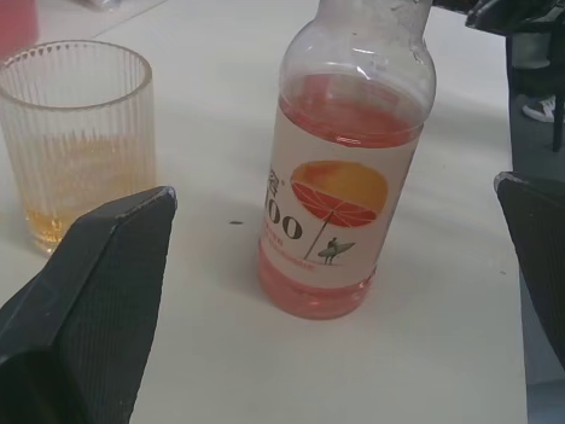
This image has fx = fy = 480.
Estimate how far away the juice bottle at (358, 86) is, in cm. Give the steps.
Physical size ≈ 5.9 cm
Endpoints: (281, 75), (432, 98)
Apparent size = sqrt((432 - 281)^2 + (98 - 75)^2) = 153 px
Depth = focal length * physical size / apparent size = 480 * 5.9 / 153 = 18.5 cm
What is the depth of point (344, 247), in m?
0.208
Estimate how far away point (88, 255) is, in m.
0.066
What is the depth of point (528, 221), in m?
0.088
